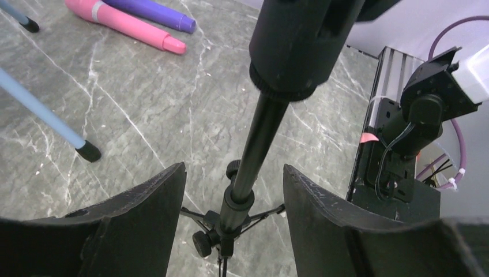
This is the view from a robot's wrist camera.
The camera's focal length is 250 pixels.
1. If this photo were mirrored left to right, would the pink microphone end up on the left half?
No.
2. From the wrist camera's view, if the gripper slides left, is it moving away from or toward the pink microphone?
Toward.
